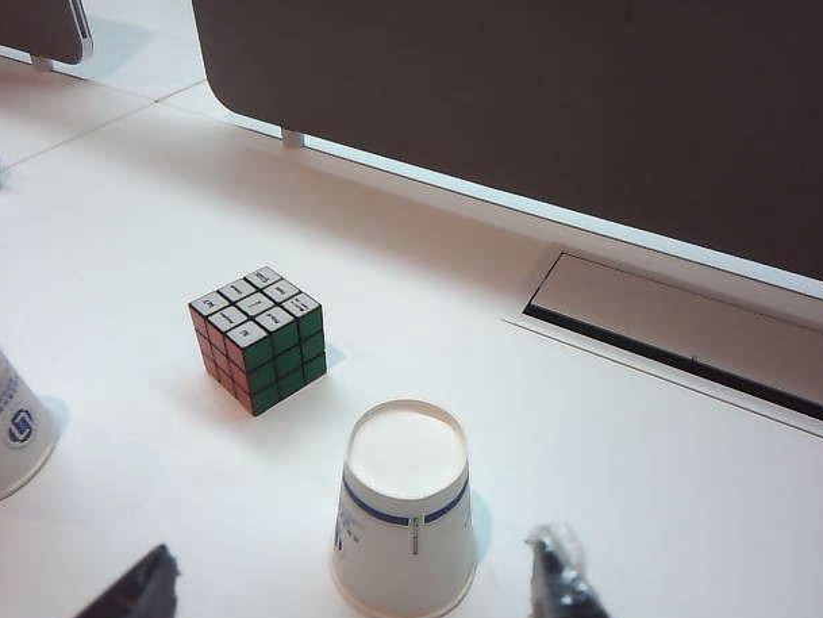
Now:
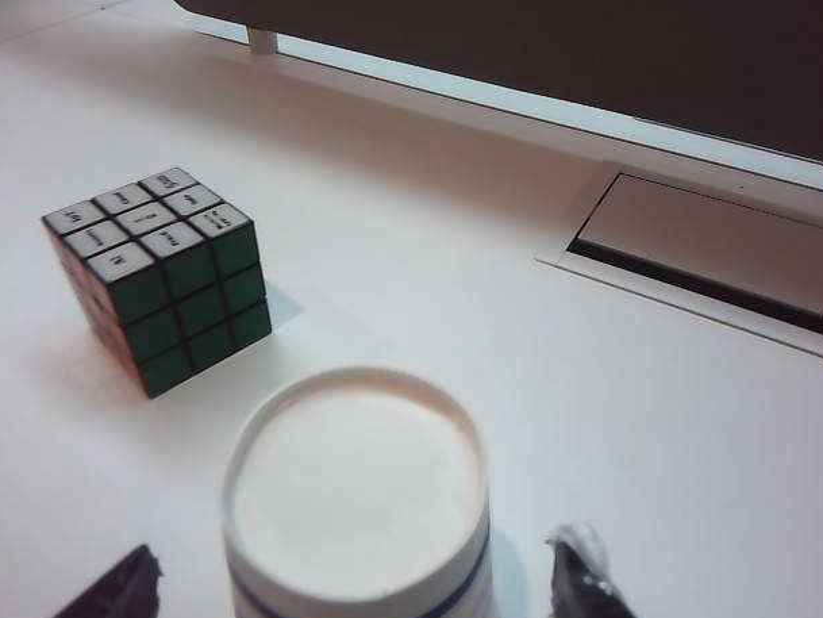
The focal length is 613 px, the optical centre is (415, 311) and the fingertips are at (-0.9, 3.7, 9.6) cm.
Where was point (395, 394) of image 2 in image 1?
[424, 414]
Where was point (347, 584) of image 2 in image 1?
[406, 492]
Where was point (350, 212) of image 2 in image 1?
[371, 284]
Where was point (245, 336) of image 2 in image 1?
[310, 375]
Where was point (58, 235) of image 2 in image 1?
[203, 316]
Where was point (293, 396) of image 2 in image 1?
[370, 416]
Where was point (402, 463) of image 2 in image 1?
[427, 445]
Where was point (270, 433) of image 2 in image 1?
[361, 433]
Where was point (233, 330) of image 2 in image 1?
[304, 372]
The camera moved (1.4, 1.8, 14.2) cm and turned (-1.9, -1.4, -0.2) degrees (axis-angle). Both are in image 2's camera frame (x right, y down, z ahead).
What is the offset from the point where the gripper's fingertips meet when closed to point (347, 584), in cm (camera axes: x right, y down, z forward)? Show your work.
Same point in image 1: (406, 492)
Lens distortion: small
Without the rotation = (406, 492) rotated by (1.9, 1.4, 0.2) degrees = (420, 470)
Disparity in y = 470 - 584 = -114 px
Pixels from centre = 470 - 311 = 159 px
Depth = (focal length * move down - pixels from centre * move ahead) / disparity = (613 * 1.8 - 159 * 14.2) / (-114) = (1103.4 - 2257.8) / (-114) = -1154.4 / (-114) = 10.1 cm
Right of the camera = (x - centre x) * depth / focal length = (347 - 415) * 10.1 / 613 = -1.1 cm
Down from the camera = (y - centre y) * depth / focal length = (584 - 311) * 10.1 / 613 = 4.5 cm
From the fingertips = (right, down, depth) - fingertips = (-1.1, 4.5, 10.1) - (-0.9, 3.7, 9.6) = (-0.2, 0.8, 0.5) cm
If I closed now, would that point be between the fingertips? maybe
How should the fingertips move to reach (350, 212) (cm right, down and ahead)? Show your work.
Same point in image 1: (371, 284)
Lens distortion: small
Without the rotation = (371, 284) rotated by (1.9, 1.4, 0.2) degrees = (386, 264)
Disparity in y = 264 - 212 = 52 px
Pixels from centre = 264 - 311 = -47 px
Depth = (focal length * move down - pixels from centre * move ahead) / disparity = (613 * 1.8 - (-47) * 14.2) / 52 = (1103.4 - (-667.4)) / 52 = 1770.8 / 52 = 34.1 cm
Right of the camera = (x - centre x) * depth / focal length = (350 - 415) * 34.1 / 613 = -3.6 cm
Down from the camera = (y - centre y) * depth / focal length = (212 - 311) * 34.1 / 613 = -5.5 cm
From the fingertips = (right, down, depth) - fingertips = (-3.6, -5.5, 34.1) - (-0.9, 3.7, 9.6) = (-2.7, -9.2, 24.5) cm
If I closed now, would that point be between the fingertips? no
